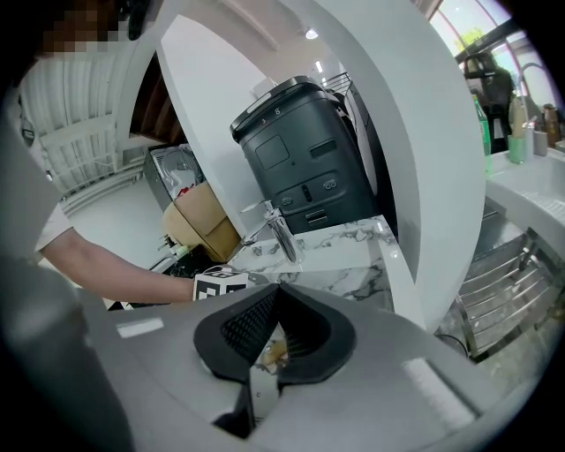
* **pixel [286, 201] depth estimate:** 69 centimetres
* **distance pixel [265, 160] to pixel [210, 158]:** 34 centimetres
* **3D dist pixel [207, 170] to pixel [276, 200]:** 45 centimetres
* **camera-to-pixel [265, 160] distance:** 63 centimetres
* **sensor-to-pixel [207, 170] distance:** 70 centimetres
